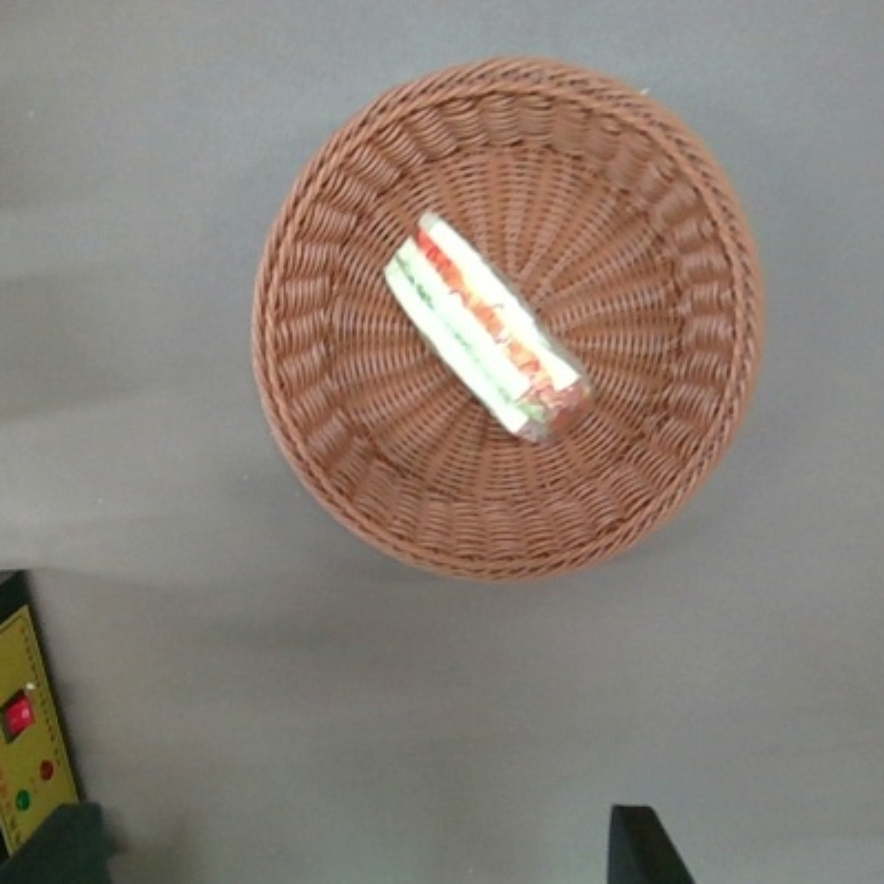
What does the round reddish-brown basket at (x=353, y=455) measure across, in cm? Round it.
roughly 29 cm

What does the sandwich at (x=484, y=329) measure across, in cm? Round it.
roughly 5 cm

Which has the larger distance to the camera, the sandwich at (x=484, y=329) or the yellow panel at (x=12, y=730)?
the yellow panel

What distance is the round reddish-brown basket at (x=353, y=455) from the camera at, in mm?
roughly 557 mm

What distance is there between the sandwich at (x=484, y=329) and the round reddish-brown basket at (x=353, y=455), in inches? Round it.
roughly 5 in

